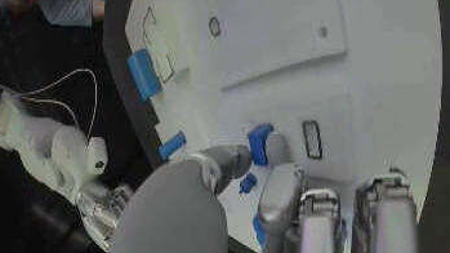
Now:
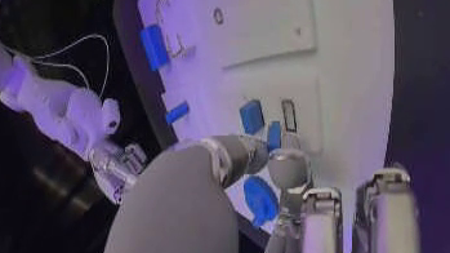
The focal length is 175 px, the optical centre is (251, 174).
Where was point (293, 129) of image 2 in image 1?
[317, 156]
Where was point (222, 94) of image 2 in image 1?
[223, 121]
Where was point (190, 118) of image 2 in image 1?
[187, 150]
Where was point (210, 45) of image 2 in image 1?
[206, 64]
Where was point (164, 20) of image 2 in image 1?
[152, 41]
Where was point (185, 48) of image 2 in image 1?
[176, 70]
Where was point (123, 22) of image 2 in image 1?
[112, 52]
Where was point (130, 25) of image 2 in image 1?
[119, 54]
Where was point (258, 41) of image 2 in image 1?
[268, 50]
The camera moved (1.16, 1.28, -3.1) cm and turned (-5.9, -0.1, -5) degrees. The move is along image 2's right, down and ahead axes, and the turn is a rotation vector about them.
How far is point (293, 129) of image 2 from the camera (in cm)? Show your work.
Same point in image 1: (317, 156)
Lens distortion: too large to triangulate
Estimated depth: about 14.6 cm
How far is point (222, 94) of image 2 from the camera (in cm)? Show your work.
Same point in image 1: (223, 121)
Lens distortion: too large to triangulate
Estimated depth: about 19.7 cm
